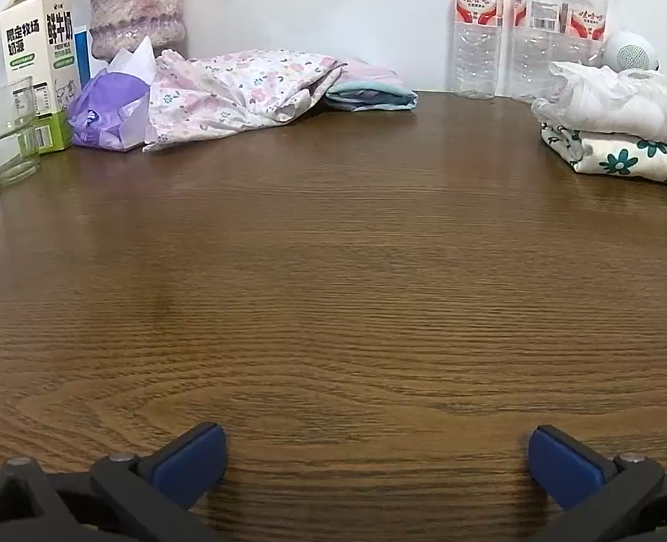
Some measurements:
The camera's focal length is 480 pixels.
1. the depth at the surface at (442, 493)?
Approx. 13.4cm
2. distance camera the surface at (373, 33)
Approx. 59.8cm
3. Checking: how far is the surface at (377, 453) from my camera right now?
Approx. 14.9cm
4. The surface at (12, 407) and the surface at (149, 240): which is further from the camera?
The surface at (149, 240)
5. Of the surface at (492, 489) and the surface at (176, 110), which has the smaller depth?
The surface at (492, 489)
